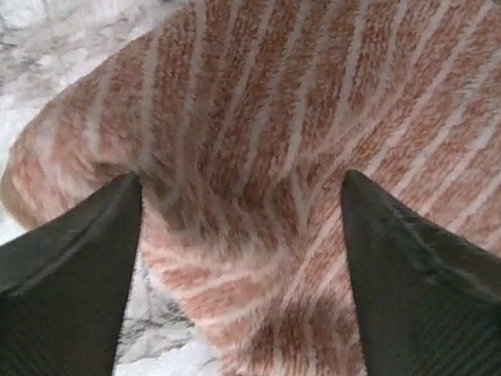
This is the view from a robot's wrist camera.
Measured at the fingertips, my distance to the cloth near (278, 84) is 2.0 inches.
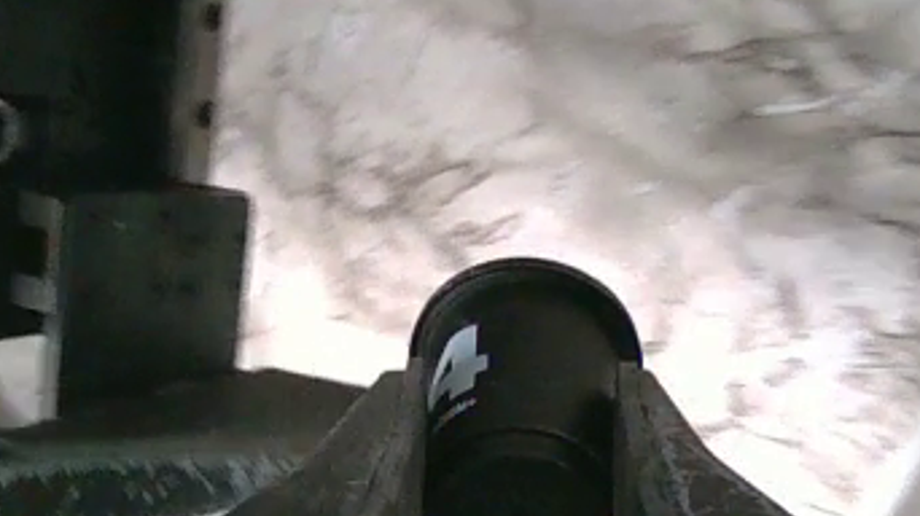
Measured at the fingertips, my distance to the black coffee capsule near (520, 345) is 0.4 inches.
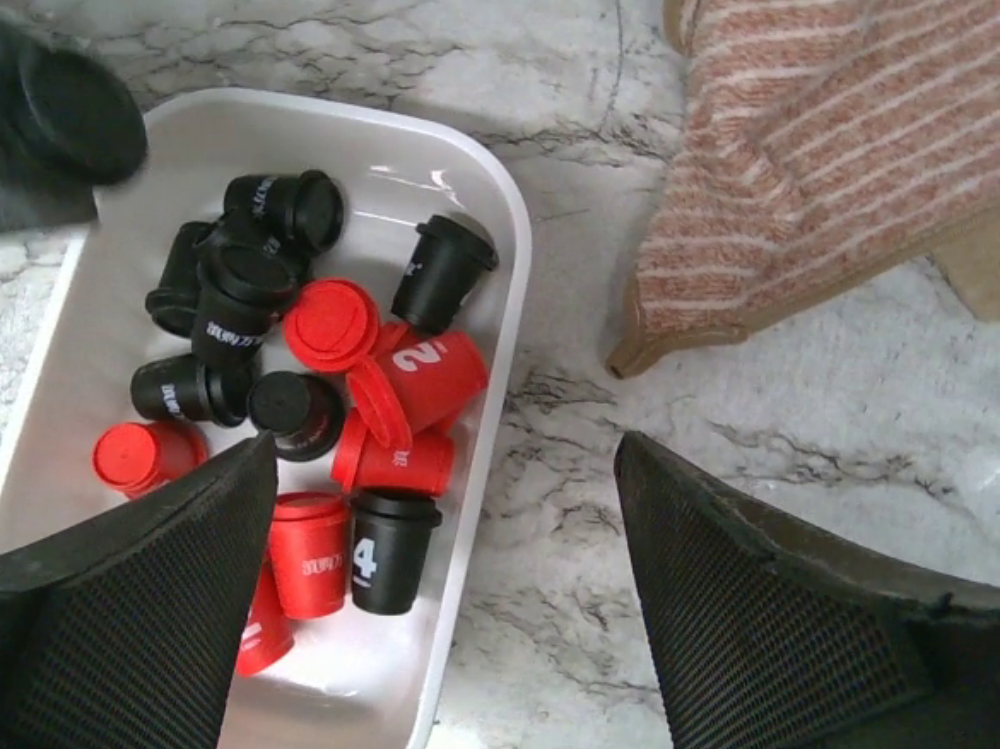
Measured at the fingertips, my distance to the shallow white tray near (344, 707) is 6.7 inches.
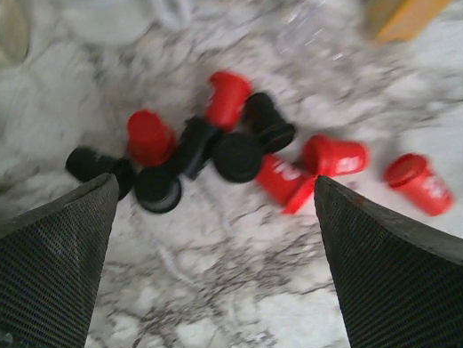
Measured at the fingertips, my distance to the black coffee capsule near (275, 133) is 4.5 inches.
